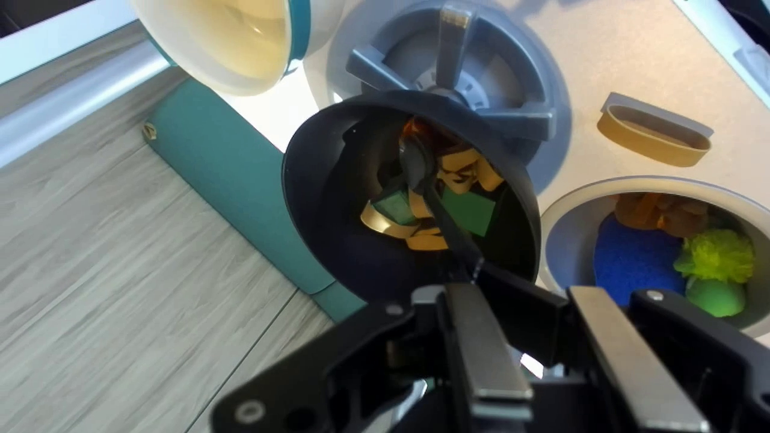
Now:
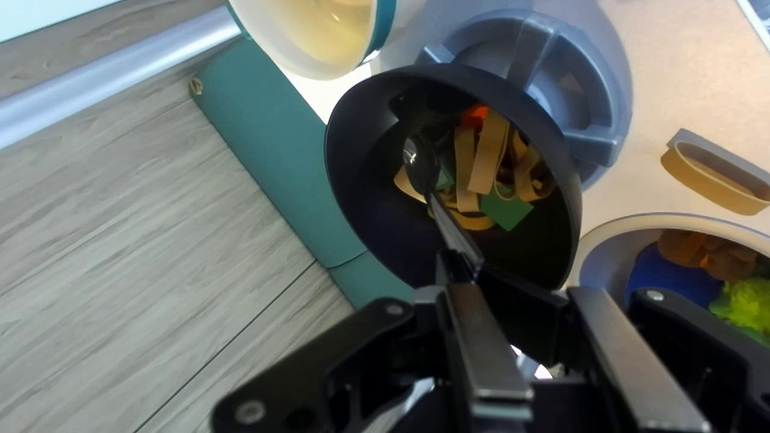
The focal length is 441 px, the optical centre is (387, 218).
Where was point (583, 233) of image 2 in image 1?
[542, 212]
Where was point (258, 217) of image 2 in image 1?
[232, 254]
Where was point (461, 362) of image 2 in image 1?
on the gripper
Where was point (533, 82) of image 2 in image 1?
[462, 68]
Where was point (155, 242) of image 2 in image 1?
[128, 296]
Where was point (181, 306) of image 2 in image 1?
[164, 358]
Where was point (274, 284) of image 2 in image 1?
[259, 320]
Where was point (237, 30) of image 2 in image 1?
[164, 61]
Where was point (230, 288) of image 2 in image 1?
[213, 331]
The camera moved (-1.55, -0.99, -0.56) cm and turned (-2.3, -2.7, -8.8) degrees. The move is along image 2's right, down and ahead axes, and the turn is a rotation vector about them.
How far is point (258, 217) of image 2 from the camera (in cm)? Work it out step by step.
Match in image 1: (232, 254)
Lens distortion: small
With the camera's turn undone = (232, 254) rotated by (2.3, 2.7, 8.8) degrees = (253, 214)
Disparity in x = 253 - 258 = -5 px, too small to triangulate
Estimated depth ≈ 151.9 cm
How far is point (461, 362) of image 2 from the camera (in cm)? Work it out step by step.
Match in image 1: it moves with the camera, so can't triangulate
Estimated depth ≈ 9.2 cm
